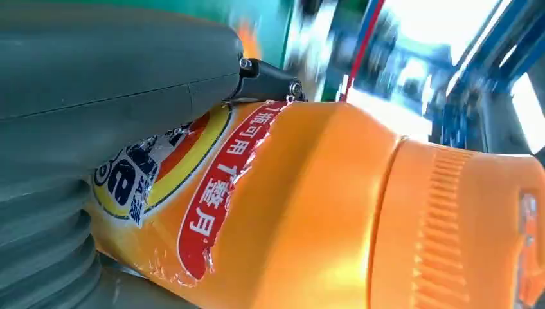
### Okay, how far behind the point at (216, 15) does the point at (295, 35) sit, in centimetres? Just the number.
37.4

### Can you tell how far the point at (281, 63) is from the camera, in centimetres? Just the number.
85.1

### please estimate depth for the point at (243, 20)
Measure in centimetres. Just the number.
57.6

